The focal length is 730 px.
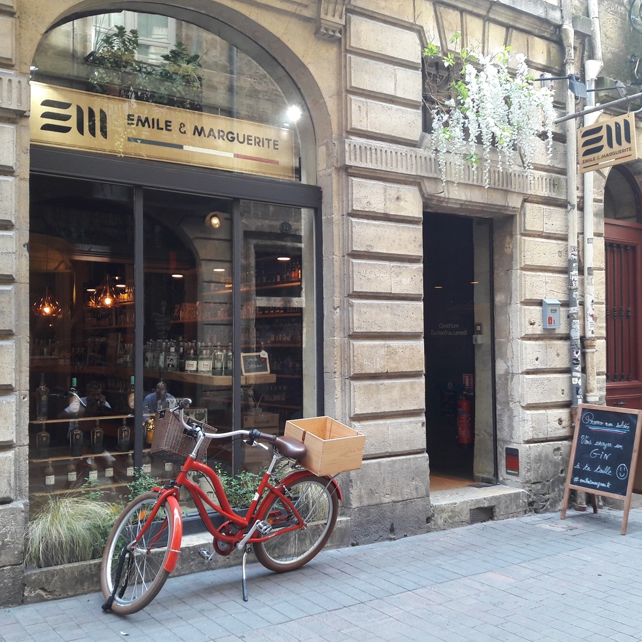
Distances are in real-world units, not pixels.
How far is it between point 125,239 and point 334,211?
2.10 metres

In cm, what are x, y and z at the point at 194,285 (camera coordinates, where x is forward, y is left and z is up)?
(739, 128, 36)

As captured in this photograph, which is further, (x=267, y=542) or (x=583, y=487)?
(x=583, y=487)

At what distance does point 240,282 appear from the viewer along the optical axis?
7356 mm

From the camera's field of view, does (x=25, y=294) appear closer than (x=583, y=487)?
Yes

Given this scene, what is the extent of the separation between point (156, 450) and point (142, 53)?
3735mm

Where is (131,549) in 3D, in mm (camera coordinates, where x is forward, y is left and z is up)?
(5309, 1363, -1646)

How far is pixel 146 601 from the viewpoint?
5090mm

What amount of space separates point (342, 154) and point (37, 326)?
3.37m

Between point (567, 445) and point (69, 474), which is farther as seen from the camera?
point (567, 445)

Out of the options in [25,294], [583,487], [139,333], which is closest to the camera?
[25,294]

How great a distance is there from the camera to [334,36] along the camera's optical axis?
24.5ft

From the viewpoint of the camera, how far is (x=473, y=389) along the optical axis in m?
11.0

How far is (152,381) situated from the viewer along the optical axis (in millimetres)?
6857

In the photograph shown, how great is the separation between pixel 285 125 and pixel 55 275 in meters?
2.80

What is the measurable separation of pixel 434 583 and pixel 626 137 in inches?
218

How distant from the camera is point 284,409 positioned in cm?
770

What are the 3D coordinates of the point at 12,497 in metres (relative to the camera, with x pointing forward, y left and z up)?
(5.51, 2.31, -1.32)

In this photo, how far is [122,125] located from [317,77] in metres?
2.04

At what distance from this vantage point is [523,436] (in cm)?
877

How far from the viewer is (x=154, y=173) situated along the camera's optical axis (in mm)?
6619

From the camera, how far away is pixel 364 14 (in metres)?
7.67

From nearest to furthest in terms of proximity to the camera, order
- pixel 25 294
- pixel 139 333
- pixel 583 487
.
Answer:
pixel 25 294 < pixel 139 333 < pixel 583 487
